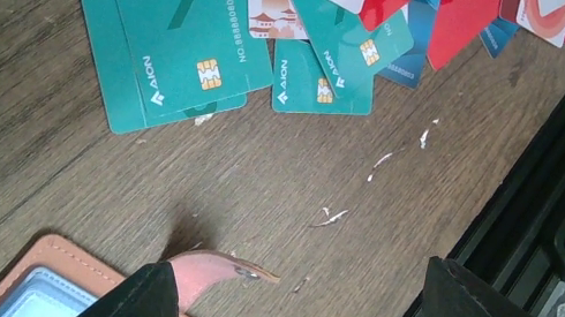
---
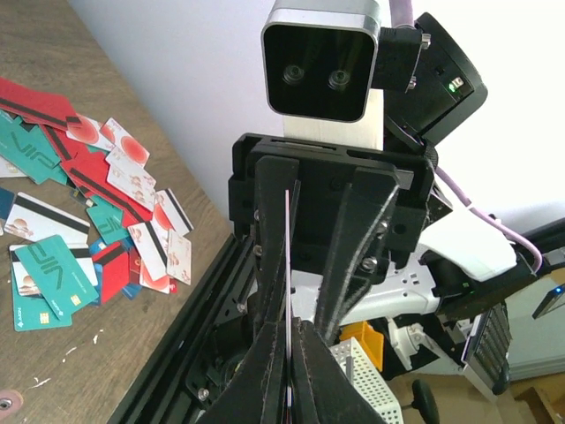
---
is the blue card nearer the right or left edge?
left
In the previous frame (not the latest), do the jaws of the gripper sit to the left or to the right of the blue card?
left
